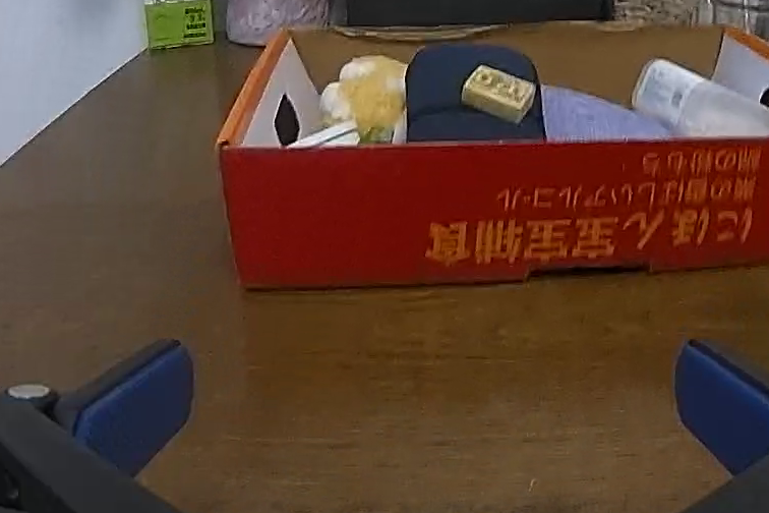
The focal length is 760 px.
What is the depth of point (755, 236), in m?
0.344
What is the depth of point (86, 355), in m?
0.292
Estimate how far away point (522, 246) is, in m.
0.335
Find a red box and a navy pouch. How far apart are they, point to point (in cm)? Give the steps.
Red box: pixel (543, 210), depth ≈ 32.8 cm
Navy pouch: pixel (442, 97), depth ≈ 38.8 cm
Difference across the image ≈ 6.9 cm
Depth difference = 38.8 − 32.8 = 6.0 cm
Straight-line distance = √(difference across the image² + depth difference²) = √(6.9² + 6.0²) = 9.1 cm
